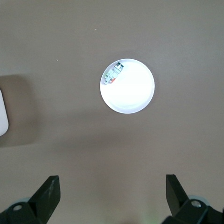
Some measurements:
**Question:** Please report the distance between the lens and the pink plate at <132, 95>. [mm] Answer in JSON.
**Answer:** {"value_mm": 626}

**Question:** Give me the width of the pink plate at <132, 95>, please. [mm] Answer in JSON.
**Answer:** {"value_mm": 185}

